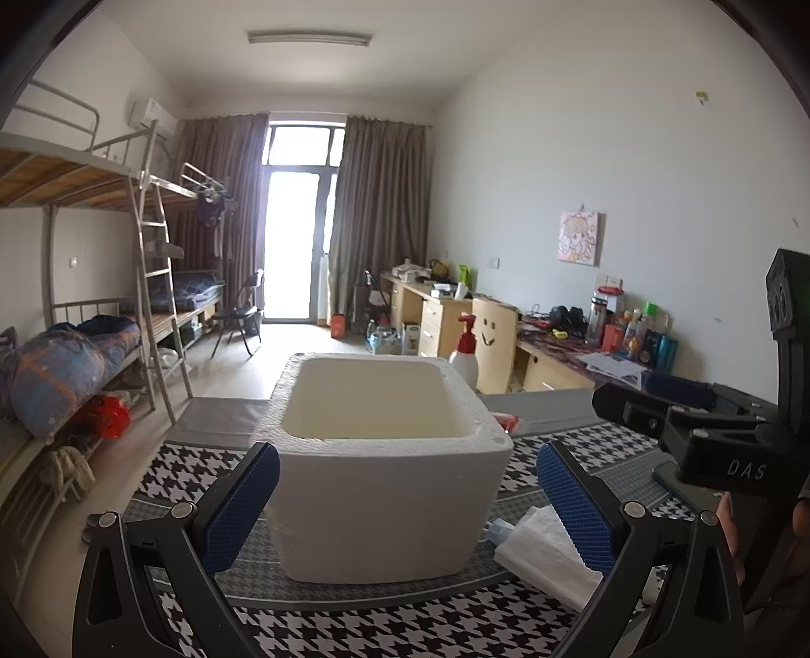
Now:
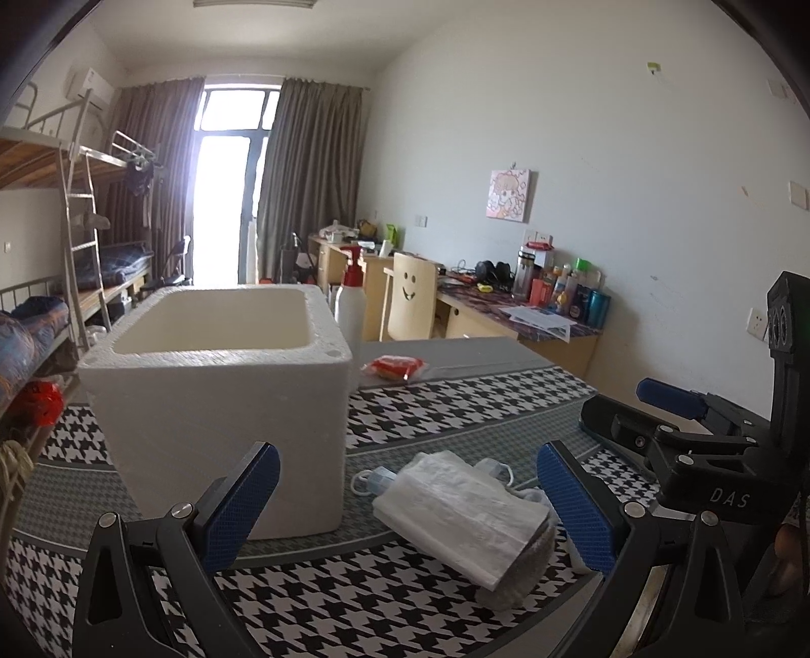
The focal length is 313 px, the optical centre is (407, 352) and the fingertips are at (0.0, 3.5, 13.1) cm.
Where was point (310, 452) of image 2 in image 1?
[465, 515]
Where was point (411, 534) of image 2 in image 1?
[528, 574]
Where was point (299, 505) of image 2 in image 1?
[435, 554]
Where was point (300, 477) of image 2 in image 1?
[448, 533]
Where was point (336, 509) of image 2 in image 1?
[467, 556]
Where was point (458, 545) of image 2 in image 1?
[564, 581]
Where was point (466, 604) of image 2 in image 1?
[562, 628]
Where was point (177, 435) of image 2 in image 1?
[352, 509]
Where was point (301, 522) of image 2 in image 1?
[432, 567]
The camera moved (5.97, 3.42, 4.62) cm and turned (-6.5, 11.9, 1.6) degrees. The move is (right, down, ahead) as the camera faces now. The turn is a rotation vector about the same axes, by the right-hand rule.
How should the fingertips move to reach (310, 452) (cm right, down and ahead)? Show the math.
In image 1: (465, 515)
Lens distortion: too large to triangulate
Depth by eye ~ 17.5 cm
Right of the camera ~ -5.8 cm
Down from the camera ~ 6.0 cm
Offset = (right, down, depth) - fingertips = (-5.8, 6.0, 17.5) - (0.0, 3.5, 13.1) = (-5.8, 2.5, 4.4) cm
If I closed now, would that point be between the fingertips? no
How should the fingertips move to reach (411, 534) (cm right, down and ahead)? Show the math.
In image 1: (528, 574)
Lens distortion: too large to triangulate
Depth by eye ~ 19.6 cm
Right of the camera ~ 0.3 cm
Down from the camera ~ 13.0 cm
Offset = (right, down, depth) - fingertips = (0.3, 13.0, 19.6) - (0.0, 3.5, 13.1) = (0.3, 9.5, 6.5) cm
If I closed now, would that point be between the fingertips? no
